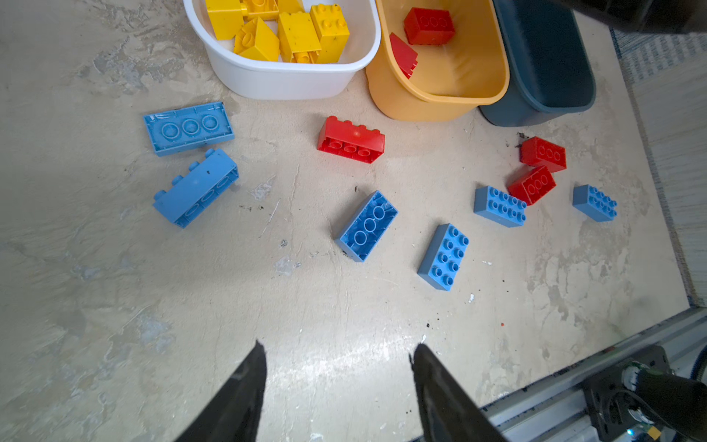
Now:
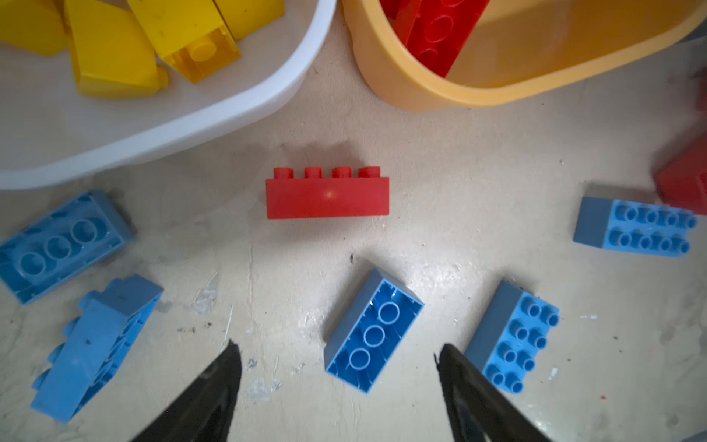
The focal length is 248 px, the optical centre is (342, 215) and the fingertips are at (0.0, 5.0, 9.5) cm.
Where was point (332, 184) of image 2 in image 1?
[358, 129]
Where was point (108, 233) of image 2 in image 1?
[221, 128]
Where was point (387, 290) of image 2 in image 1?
[379, 197]
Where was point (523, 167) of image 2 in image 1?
[445, 165]
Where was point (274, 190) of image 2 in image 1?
[329, 122]
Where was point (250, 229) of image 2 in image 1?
[300, 155]
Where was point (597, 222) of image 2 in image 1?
[482, 196]
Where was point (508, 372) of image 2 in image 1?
[444, 271]
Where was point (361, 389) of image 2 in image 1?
[360, 257]
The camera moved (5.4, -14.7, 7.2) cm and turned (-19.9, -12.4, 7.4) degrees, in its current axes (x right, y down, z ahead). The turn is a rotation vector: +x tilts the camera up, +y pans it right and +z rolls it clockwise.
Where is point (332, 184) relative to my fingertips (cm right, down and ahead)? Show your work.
Match in image 1: (358, 129)
Lens distortion: small
Corrected for the turn = (358, 129) rotated by (19.9, 12.4, -7.4) degrees = (403, 2)
Shift in y = 2 − 184 = -182 px
Pixels from centre = 2 − 215 = -213 px
Depth = (focal length × move down − pixels from centre × move ahead) ÷ shift = (248 × (-14.7) − (-213) × 7.2) ÷ (-182) = (-3645.6 − (-1533.6)) ÷ (-182) = -2112 ÷ (-182) = 11.6 cm
Right of the camera ≈ -0.5 cm
Down from the camera ≈ -1.3 cm
From the fingertips = (right, down, depth) − fingertips = (-0.5, -1.3, 11.6) − (0.0, 5.0, 9.5) = (-0.5, -6.3, 2.1) cm
If I closed now, would that point be between the fingertips? no
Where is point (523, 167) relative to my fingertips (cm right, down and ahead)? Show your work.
Match in image 1: (445, 165)
Lens distortion: small
Corrected for the turn = (445, 165) rotated by (19.9, 12.4, -7.4) degrees = (525, 26)
Shift in y = 26 − 167 = -141 px
Pixels from centre = 26 − 215 = -189 px
Depth = (focal length × move down − pixels from centre × move ahead) ÷ shift = (248 × (-14.7) − (-189) × 7.2) ÷ (-141) = (-3645.6 − (-1360.8)) ÷ (-141) = -2284.8 ÷ (-141) = 16.2 cm
Right of the camera ≈ 11.9 cm
Down from the camera ≈ -2.9 cm
From the fingertips = (right, down, depth) − fingertips = (11.9, -2.9, 16.2) − (0.0, 5.0, 9.5) = (11.9, -7.9, 6.7) cm
If I closed now, would that point be between the fingertips? no
